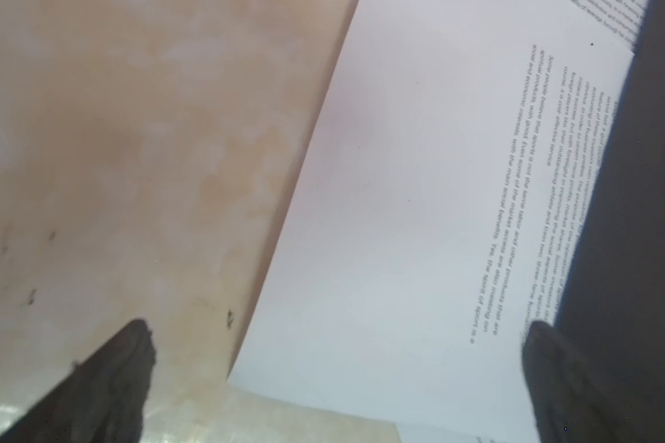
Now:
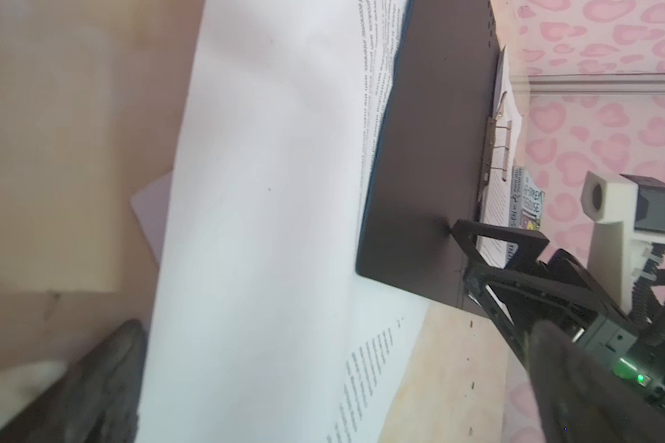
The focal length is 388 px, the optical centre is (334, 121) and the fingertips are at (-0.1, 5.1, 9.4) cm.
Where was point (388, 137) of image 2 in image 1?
[591, 254]
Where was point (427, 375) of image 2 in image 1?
out of view
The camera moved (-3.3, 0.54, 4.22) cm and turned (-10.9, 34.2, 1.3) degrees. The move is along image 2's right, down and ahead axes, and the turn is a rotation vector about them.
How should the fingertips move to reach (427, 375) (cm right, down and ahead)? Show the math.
Same point in image 1: out of view, so can't triangulate
Estimated depth ~ 30.5 cm
Right of the camera ~ 7.4 cm
Down from the camera ~ 18.7 cm
From the fingertips = (right, down, depth) - fingertips = (7.4, 18.7, 30.5) - (-0.1, 5.1, 9.4) = (7.5, 13.6, 21.1) cm
Between the fingers? no
